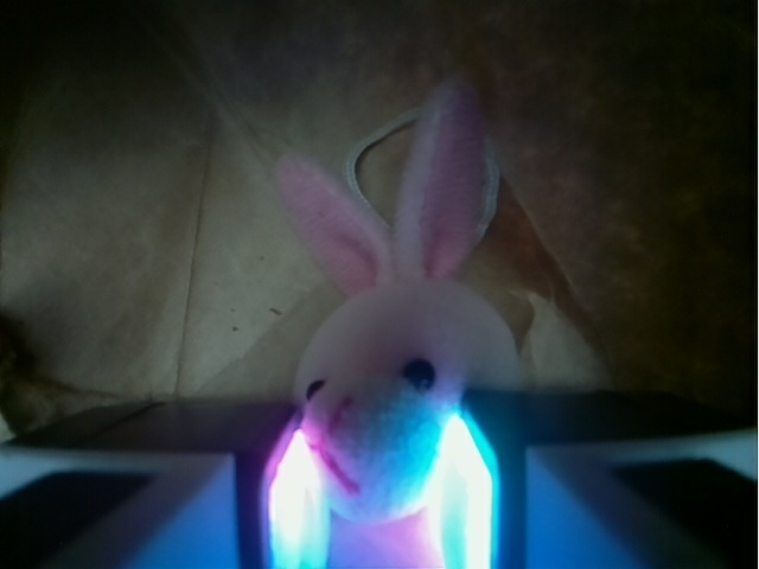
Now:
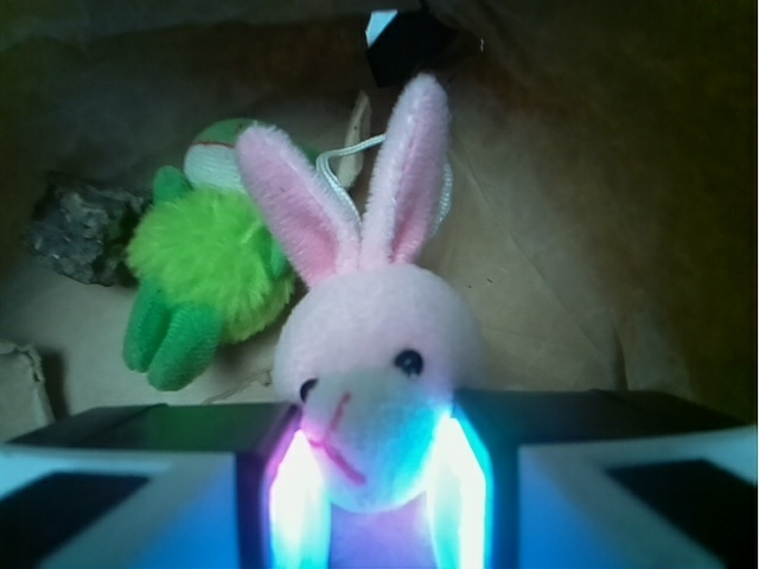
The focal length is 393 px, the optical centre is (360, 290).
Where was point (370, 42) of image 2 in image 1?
out of view
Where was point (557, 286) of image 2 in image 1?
[397, 303]
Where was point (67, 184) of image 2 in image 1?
moved
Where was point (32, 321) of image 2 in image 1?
out of view
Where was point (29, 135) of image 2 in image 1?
out of view
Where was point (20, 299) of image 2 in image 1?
out of view
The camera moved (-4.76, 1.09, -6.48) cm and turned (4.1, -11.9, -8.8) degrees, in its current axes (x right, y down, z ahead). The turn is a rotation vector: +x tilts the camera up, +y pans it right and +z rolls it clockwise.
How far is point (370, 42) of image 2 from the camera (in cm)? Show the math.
Match in image 1: out of view, so can't triangulate
Depth ≈ 12.8 cm
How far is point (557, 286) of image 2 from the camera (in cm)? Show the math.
Match in image 1: (397, 303)
Lens distortion: small
Without the rotation = (397, 303) rotated by (-4.1, 11.9, 8.8) degrees = (478, 345)
Disparity in x = 478 − 557 = -79 px
Pixels from centre = 478 − 360 = 118 px
Depth = (focal length × move right − pixels from centre × move ahead) / disparity = (393 × (-4.76) − 118 × (-6.48)) / (-79) = (-1870.68 − (-764.64)) / (-79) = -1106.04 / (-79) = 14.0 cm
